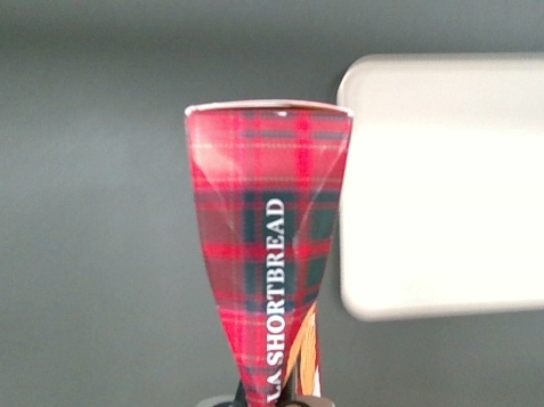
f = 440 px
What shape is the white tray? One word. Rectangular
depth from camera for the red cookie box located at [269, 259]
Measure in inches. A rough figure will do. ~4 inches
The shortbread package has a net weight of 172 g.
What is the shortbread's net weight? The shortbread's net weight is 172 g.
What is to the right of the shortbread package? A white tray with rounded corners is to the right of the shortbread package.
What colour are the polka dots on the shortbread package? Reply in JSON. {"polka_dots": false, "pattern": "tartan plaid"}
